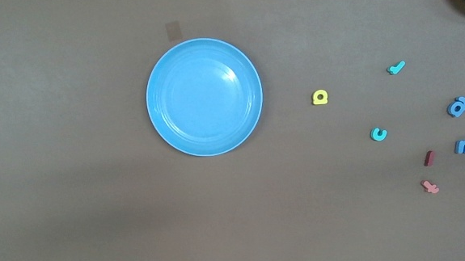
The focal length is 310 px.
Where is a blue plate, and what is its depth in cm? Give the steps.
Location: (205, 98)
Edges: (146, 97), (262, 97)
Size in pixels = 262 - 146 = 116 px
True size ≈ 19.7 cm
Depth = focal length × true size / size in pixels = 310 × 19.7 / 116 = 52.6 cm
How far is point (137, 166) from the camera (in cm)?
58.2
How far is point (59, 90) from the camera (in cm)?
55.3
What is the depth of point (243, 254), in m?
0.620
